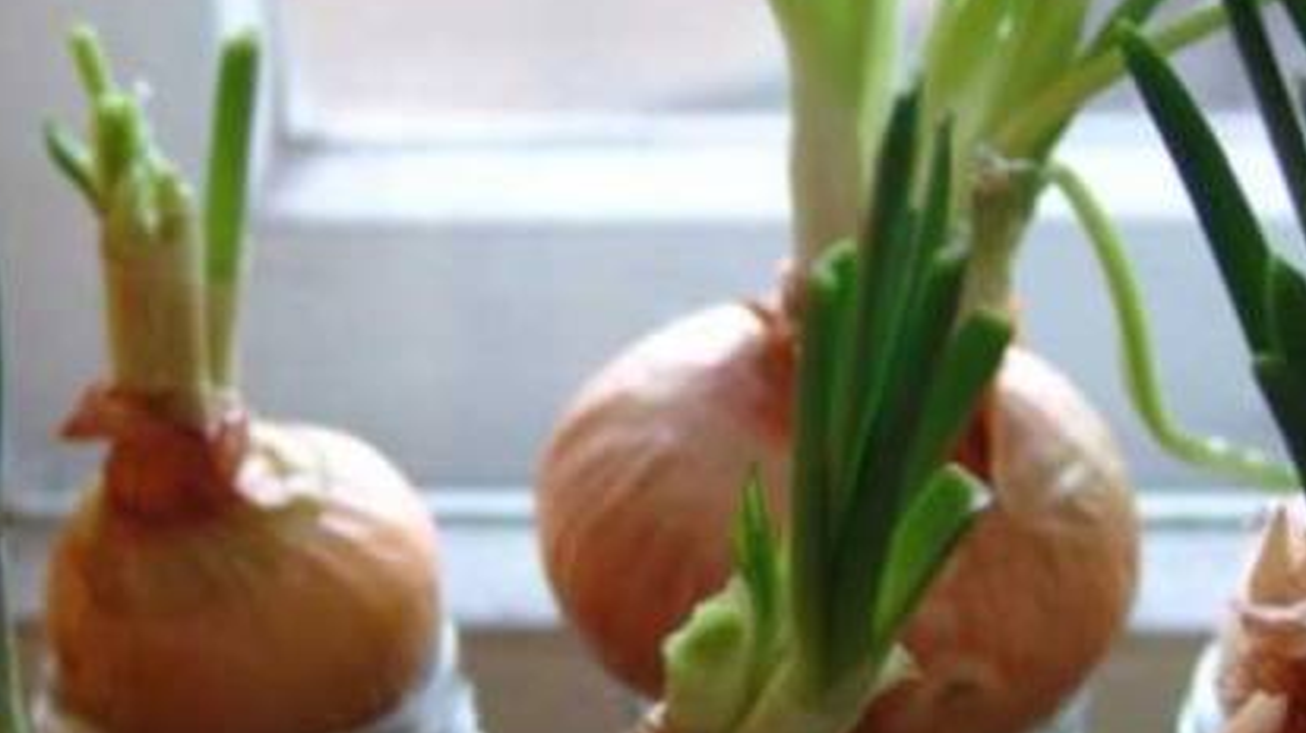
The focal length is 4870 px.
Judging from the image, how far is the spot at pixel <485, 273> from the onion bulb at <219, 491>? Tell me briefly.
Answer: It's about 17.3 centimeters.
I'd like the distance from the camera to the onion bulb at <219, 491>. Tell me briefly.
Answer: I'd say 78.9 centimeters.
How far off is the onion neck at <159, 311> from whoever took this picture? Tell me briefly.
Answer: It's roughly 77.8 centimeters from the lens.
